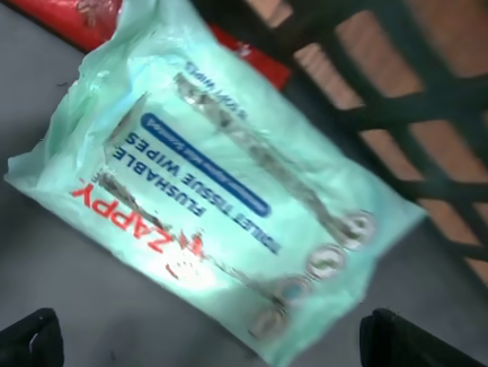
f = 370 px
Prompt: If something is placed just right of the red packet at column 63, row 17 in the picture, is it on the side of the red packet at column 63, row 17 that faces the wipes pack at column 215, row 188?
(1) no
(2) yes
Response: (2) yes

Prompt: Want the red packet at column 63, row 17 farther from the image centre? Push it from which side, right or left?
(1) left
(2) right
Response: (2) right

